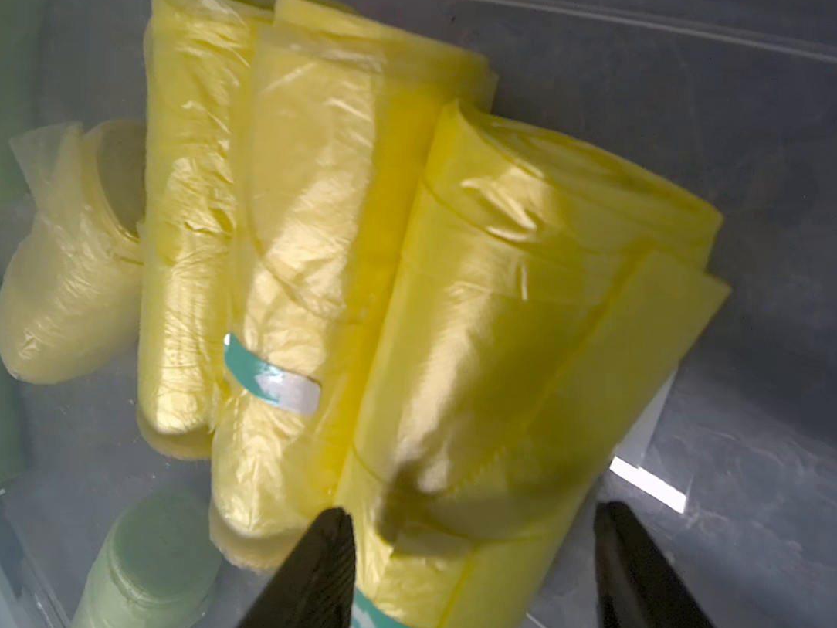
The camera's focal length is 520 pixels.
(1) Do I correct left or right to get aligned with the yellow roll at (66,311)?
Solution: Left!
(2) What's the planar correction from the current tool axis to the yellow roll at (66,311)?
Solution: It's 16.0 cm to the left and 2.2 cm down in the gripper's frame.
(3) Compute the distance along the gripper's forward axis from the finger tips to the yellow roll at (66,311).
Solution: Something like 10.9 cm.
